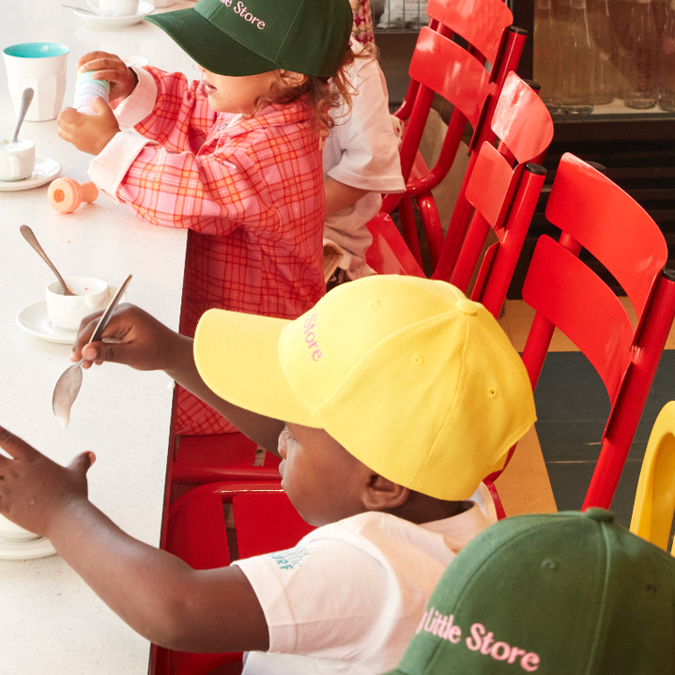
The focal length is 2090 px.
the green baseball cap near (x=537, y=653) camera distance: 1.2 m.
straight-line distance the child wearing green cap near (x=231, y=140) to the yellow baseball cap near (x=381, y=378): 0.6 m.
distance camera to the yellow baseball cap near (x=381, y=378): 1.4 m.
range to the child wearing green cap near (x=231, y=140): 2.0 m.
